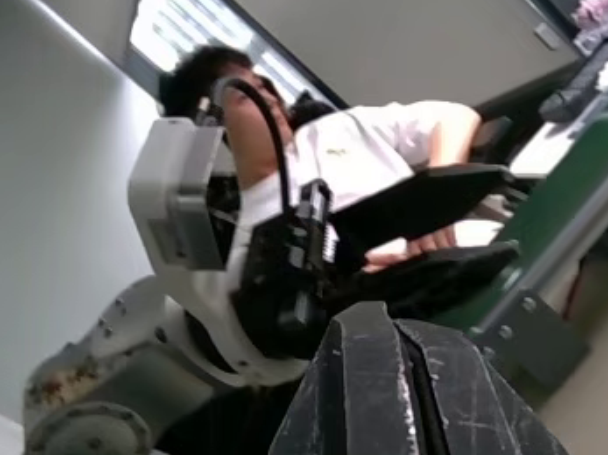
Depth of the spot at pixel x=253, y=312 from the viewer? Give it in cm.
26.8 cm or so.
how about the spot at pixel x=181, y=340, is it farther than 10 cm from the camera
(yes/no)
yes
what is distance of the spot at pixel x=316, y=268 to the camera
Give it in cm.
Somewhere near 26.9 cm.
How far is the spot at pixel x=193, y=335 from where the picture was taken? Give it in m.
The spot at pixel x=193, y=335 sits about 0.331 m away.
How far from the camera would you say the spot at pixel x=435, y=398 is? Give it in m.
Around 0.070 m.
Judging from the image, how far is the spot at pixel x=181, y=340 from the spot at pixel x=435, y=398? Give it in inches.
Approximately 10.6 in.
